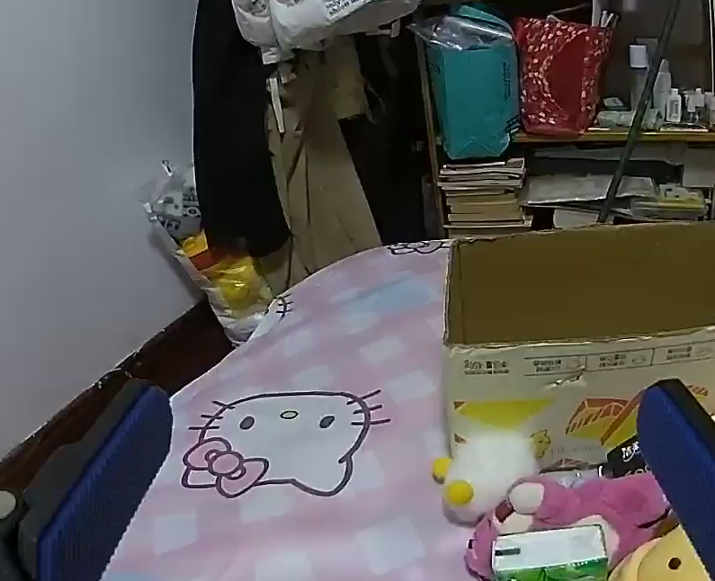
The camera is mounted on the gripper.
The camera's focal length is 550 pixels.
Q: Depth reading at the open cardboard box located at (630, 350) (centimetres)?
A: 28.5 cm
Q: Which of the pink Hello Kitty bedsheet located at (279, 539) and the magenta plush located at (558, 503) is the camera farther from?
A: the pink Hello Kitty bedsheet
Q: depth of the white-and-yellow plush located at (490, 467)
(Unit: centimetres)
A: 31.0 cm
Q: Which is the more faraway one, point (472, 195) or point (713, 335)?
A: point (472, 195)
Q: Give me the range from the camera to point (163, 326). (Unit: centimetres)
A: 134.6 cm
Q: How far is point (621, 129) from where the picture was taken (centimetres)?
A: 106.3 cm
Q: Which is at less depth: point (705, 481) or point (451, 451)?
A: point (705, 481)
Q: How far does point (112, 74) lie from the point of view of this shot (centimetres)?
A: 109.7 cm
